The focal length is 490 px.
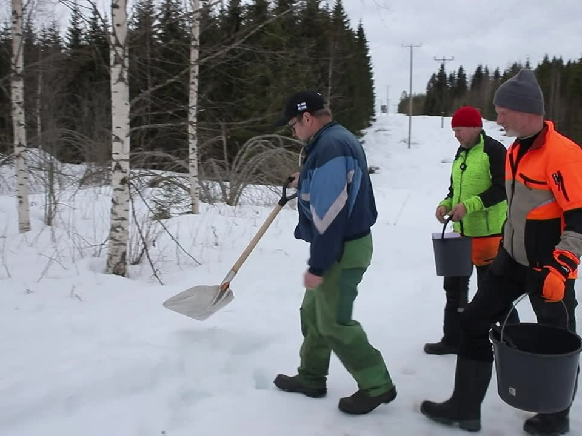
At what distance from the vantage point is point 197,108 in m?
8.95

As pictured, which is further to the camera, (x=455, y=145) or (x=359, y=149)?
(x=455, y=145)

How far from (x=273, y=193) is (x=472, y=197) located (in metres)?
7.63

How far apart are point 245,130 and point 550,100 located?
39.6 m

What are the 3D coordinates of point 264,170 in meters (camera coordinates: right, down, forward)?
(-0.59, -1.04, 10.57)

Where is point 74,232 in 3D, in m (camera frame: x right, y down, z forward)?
(-2.92, 0.19, 6.52)

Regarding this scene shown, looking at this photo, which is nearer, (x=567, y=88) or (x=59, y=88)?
(x=59, y=88)

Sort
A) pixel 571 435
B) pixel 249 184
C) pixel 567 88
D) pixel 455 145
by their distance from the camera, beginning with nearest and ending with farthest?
pixel 571 435 → pixel 249 184 → pixel 455 145 → pixel 567 88

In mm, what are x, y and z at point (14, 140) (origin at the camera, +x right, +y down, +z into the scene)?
(-3732, -1051, 6496)

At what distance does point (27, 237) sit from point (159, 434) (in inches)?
172

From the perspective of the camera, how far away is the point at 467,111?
3589mm

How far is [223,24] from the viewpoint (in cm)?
1051

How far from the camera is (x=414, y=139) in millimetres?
43066

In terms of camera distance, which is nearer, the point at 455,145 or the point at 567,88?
the point at 455,145

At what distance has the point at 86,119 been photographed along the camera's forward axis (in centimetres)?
1844

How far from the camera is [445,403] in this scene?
2.81m

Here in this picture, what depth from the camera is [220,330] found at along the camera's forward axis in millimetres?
3959

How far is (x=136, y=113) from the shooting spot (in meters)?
5.21

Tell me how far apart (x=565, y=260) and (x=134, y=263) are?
4409mm

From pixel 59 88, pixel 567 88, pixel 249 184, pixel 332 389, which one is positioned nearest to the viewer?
pixel 332 389

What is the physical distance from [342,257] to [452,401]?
3.39 ft

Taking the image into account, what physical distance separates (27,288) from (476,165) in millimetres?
3988

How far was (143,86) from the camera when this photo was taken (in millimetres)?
12347
